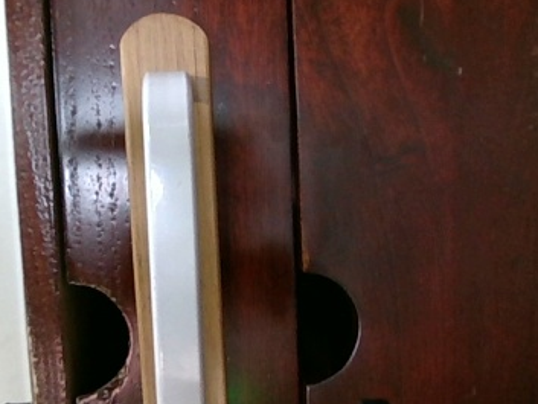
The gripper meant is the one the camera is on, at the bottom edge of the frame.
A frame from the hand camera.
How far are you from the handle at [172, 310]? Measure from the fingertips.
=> ~0.022 m
